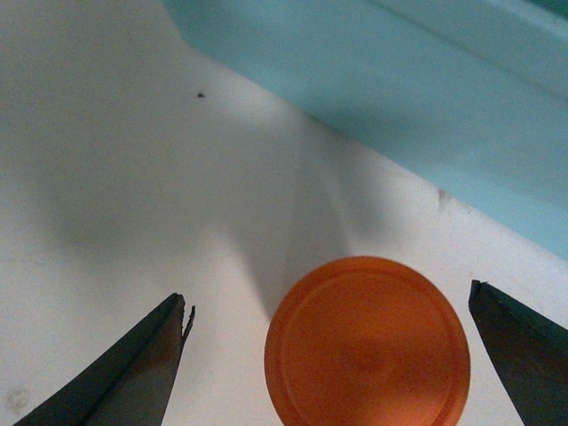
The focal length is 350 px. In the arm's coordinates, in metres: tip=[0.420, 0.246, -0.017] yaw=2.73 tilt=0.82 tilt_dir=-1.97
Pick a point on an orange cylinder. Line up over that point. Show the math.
Orange cylinder: pixel (367, 342)
Going straight down, the gripper lands at: (312, 296)
Offset right in the image ≈ 0.012 m
Offset up in the image ≈ -0.012 m
Image right, in the arm's axes = (cos(yaw), sin(yaw)) = (cos(2.73), sin(2.73)) = (-0.916, 0.400)
Image up, in the arm's axes = (-sin(yaw), cos(yaw)) = (-0.400, -0.916)
Move = offset right · image right + offset up · image up = 0.012 · (-0.916, 0.400) + (-0.012) · (-0.400, -0.916) = (-0.006, 0.016) m
Goal = tip + move = (0.420, 0.246) + (-0.006, 0.016) = (0.414, 0.262) m
Distance to move = √((-0.006)² + 0.016²) = 0.017 m
Lined up before moving (within 0.02 m)? 0.017 < 0.02, so yes
